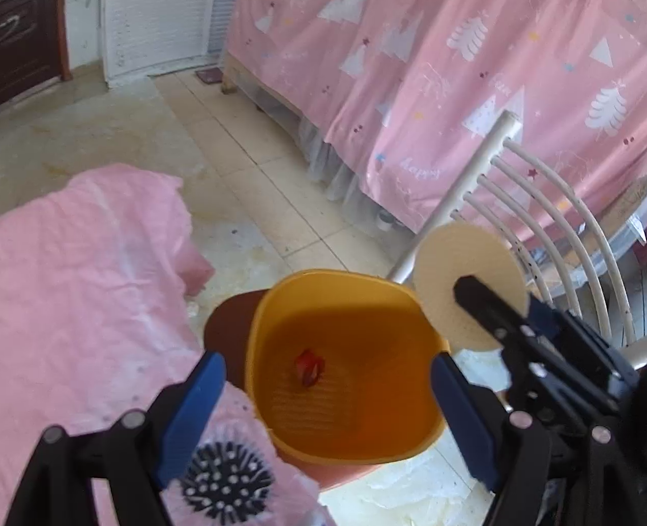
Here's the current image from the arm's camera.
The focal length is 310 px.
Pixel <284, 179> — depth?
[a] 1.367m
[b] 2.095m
a
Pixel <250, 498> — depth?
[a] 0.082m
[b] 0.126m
b
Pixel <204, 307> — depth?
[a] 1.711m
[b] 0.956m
b
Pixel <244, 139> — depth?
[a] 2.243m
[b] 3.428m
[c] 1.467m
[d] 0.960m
c
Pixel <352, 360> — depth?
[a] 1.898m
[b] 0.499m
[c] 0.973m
b
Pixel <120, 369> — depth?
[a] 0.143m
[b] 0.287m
a
